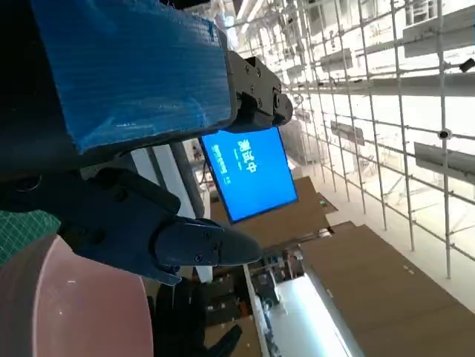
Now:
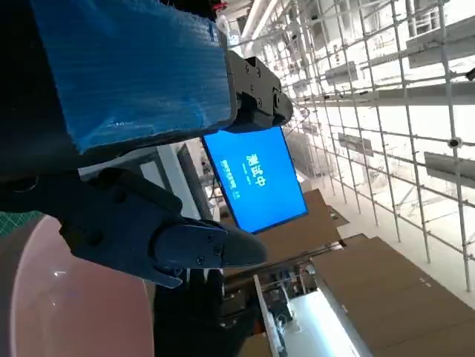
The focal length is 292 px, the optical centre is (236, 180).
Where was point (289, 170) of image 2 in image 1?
[281, 159]
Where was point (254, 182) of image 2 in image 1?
[245, 168]
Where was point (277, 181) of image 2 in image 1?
[268, 169]
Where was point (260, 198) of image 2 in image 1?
[251, 185]
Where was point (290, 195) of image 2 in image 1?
[281, 182]
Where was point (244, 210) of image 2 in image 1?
[234, 195]
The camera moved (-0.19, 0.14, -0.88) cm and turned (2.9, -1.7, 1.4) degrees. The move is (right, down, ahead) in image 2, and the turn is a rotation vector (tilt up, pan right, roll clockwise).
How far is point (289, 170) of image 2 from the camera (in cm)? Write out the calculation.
Same point in image 1: (281, 159)
Lens distortion: small
With the camera's turn undone = (281, 159) rotated by (-2.9, 1.7, -1.4) degrees = (289, 173)
Disparity in y = 173 - 170 = 3 px, too small to triangulate
Depth by eye ≈ 134.2 cm
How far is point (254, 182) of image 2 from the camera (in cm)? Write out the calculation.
Same point in image 1: (245, 168)
Lens distortion: small
With the camera's turn undone = (245, 168) rotated by (-2.9, 1.7, -1.4) degrees = (254, 182)
Disparity in x = 254 - 254 = 0 px, too small to triangulate
Depth by eye ≈ 132.3 cm
